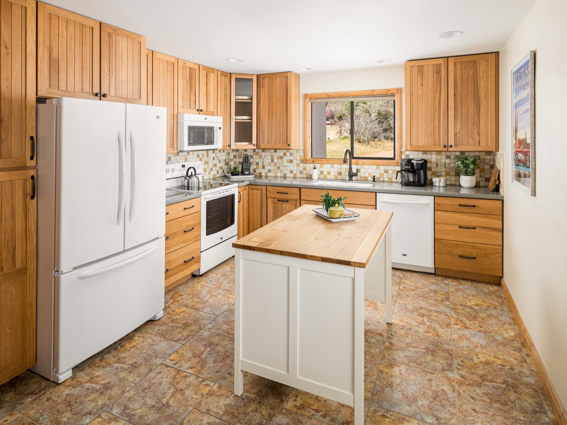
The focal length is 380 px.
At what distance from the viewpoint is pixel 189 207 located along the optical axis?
3725 millimetres

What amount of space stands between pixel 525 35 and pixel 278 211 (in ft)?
9.79

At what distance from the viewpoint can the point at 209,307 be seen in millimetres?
3285

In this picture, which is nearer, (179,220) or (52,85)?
(52,85)

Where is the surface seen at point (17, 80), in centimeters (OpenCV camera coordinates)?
(-153, -76, 214)

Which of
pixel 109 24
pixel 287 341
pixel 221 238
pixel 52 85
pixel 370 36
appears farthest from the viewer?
pixel 221 238

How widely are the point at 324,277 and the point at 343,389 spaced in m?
0.57

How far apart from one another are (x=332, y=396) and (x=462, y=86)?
3.56 m

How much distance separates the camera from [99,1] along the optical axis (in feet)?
8.03

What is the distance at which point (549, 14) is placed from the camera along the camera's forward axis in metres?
2.25

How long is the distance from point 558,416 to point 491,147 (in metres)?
2.83

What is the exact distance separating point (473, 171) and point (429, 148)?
537mm

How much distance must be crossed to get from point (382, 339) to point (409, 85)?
2.89m

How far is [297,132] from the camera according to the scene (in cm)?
518

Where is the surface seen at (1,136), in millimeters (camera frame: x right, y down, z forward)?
(-1563, -421, 2057)

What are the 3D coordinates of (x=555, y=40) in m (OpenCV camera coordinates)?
(1.48, -0.94, 2.11)

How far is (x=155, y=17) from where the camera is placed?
9.14 feet

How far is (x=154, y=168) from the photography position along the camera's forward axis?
2839 mm

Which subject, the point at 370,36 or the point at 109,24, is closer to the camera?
the point at 109,24

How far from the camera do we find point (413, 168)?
14.5 feet

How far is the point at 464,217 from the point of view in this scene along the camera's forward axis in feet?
12.9

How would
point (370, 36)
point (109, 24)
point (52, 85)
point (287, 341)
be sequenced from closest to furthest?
1. point (287, 341)
2. point (52, 85)
3. point (109, 24)
4. point (370, 36)
